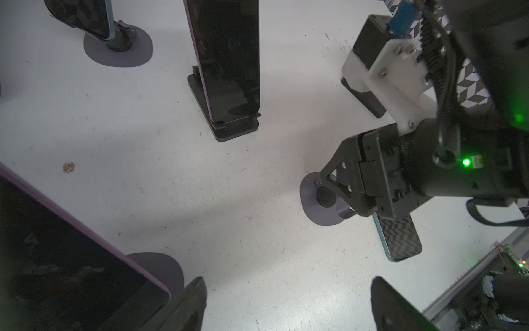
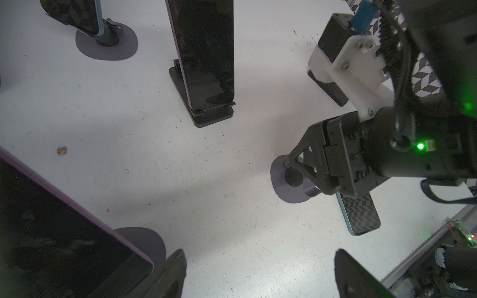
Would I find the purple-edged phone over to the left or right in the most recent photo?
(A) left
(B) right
(A)

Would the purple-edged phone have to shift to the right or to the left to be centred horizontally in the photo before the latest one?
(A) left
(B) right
(B)

